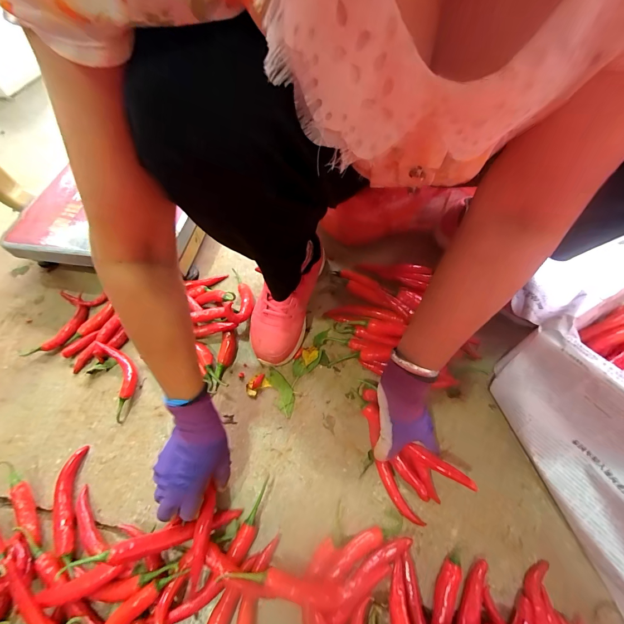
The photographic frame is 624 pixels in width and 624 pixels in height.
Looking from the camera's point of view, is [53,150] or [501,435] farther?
[53,150]

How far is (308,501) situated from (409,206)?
0.51m

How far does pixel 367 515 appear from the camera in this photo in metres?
0.39

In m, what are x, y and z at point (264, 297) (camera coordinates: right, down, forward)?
(-0.077, -0.024, 0.498)

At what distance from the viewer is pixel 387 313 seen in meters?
0.50

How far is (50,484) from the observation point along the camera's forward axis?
433mm

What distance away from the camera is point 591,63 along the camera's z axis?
0.519 ft

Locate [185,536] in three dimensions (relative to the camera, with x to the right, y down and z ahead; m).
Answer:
(-0.153, 0.271, 0.373)

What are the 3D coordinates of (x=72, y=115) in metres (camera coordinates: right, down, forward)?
(-0.157, -0.129, 0.202)

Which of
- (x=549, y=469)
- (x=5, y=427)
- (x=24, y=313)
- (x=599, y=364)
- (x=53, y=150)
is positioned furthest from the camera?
(x=53, y=150)

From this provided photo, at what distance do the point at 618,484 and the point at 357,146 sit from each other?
437mm

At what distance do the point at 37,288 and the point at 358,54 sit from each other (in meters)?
0.74

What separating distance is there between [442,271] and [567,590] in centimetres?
39.3

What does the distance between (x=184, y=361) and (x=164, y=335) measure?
0.124 feet

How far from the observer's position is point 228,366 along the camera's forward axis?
50.2 centimetres

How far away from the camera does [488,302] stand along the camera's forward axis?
11.14 inches

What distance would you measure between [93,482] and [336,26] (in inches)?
22.27

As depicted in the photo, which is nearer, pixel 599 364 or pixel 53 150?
pixel 599 364

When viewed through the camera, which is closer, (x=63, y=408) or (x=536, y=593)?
(x=536, y=593)

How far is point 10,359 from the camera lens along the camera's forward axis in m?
0.54

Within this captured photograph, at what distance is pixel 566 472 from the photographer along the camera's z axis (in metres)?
0.36

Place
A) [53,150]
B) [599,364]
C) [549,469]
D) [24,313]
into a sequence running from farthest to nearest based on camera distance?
1. [53,150]
2. [24,313]
3. [549,469]
4. [599,364]

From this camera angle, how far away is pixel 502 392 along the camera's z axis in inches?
16.38
